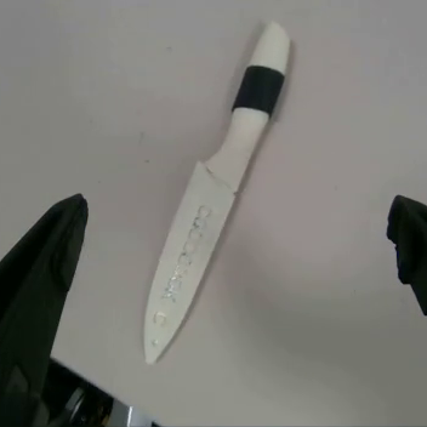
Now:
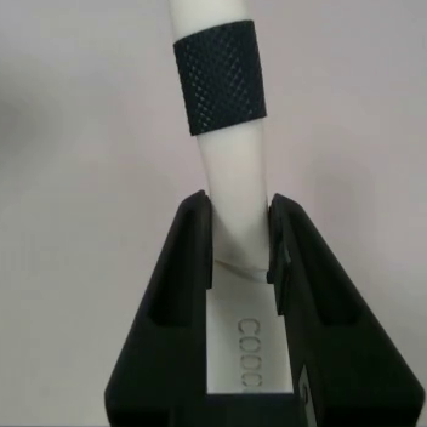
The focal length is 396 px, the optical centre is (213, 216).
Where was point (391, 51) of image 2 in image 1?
out of view
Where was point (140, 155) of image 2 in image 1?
out of view
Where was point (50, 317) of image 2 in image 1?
[5, 129]
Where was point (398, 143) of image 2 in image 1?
out of view
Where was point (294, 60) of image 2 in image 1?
out of view
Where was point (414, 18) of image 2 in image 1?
out of view
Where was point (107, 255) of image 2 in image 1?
[58, 66]
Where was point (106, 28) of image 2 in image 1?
out of view
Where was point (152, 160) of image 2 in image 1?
out of view
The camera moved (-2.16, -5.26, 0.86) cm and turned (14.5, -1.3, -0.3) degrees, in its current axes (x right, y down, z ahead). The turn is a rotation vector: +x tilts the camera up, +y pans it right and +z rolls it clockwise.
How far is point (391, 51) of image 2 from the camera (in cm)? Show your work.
Same point in image 1: out of view, so can't triangulate
Depth by eye: about 27.1 cm
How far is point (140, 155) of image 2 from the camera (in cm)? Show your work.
Same point in image 1: out of view, so can't triangulate
Depth by eye: about 26.3 cm
